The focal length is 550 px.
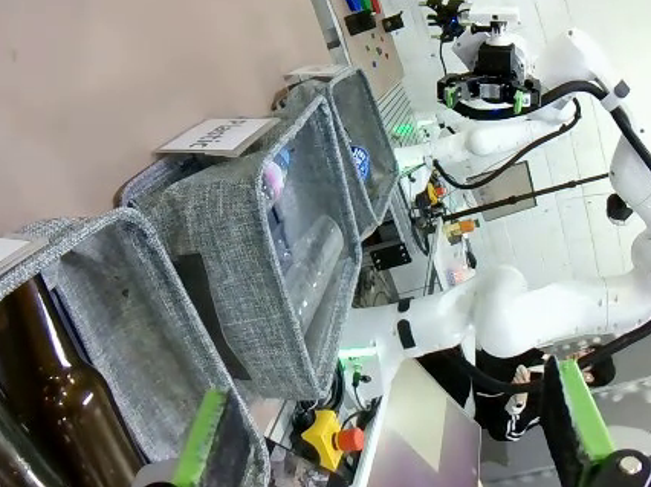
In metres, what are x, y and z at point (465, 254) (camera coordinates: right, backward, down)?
(0.687, -2.667, 0.053)

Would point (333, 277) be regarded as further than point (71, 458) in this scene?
Yes

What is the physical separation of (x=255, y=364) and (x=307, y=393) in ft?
0.179

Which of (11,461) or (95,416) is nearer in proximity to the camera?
(11,461)

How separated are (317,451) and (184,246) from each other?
0.572m

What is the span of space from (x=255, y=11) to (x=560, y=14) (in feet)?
9.068

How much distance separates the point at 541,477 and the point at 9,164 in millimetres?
3707

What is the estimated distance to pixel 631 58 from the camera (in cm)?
285.1

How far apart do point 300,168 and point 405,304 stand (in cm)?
49.2

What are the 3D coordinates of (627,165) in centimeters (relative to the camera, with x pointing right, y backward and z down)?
(49.4, -81.0, -12.9)

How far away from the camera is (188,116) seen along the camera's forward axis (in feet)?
1.794

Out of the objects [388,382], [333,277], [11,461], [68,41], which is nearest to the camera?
[11,461]

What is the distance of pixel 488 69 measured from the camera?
775 millimetres

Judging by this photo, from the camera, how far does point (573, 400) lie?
11.3cm

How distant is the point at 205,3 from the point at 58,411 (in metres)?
0.525

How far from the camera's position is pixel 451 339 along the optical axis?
1.010m

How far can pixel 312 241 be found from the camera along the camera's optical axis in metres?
0.696

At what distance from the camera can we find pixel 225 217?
39.5 centimetres

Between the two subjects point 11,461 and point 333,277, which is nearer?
point 11,461

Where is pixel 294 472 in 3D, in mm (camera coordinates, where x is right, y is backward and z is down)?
(-46, -717, 314)

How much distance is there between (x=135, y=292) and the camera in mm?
363

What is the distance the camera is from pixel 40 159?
0.351m

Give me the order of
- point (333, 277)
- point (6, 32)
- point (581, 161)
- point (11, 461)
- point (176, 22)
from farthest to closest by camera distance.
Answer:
point (581, 161) → point (333, 277) → point (176, 22) → point (6, 32) → point (11, 461)
